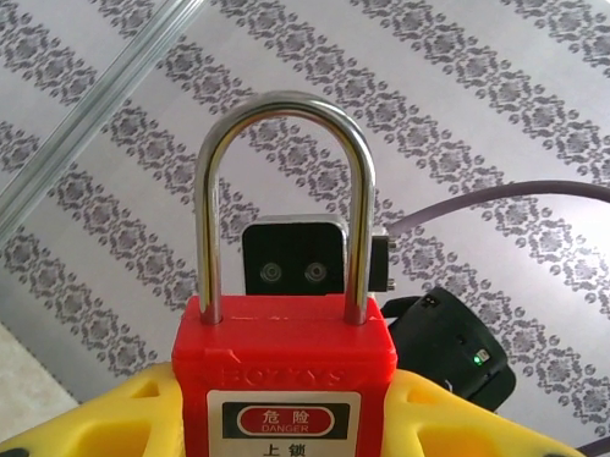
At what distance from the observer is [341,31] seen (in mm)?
743

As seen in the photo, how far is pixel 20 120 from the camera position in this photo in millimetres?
655

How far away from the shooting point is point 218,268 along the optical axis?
0.09 metres

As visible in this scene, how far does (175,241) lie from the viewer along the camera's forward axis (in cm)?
73.4

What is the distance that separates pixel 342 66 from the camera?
0.74 meters

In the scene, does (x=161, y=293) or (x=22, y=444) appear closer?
(x=22, y=444)

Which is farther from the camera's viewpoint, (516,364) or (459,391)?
(516,364)

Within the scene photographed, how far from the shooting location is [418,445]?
6.8cm

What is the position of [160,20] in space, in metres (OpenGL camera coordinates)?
(-0.226, 0.327, -0.738)

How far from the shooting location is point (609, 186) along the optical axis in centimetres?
69.6

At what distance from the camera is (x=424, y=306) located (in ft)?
0.89

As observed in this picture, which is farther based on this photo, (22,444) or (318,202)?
(318,202)

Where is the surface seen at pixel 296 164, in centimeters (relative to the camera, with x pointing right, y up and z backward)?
(-1.4, 9.7, -73.1)

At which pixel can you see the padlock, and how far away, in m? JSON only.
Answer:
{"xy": [286, 407], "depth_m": 0.084}

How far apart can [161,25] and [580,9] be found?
62.7 cm

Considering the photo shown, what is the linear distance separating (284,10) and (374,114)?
0.22 m

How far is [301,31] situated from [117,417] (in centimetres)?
75.5

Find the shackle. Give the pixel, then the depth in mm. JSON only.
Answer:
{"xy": [286, 126], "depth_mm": 737}

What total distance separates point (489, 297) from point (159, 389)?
68.2 cm
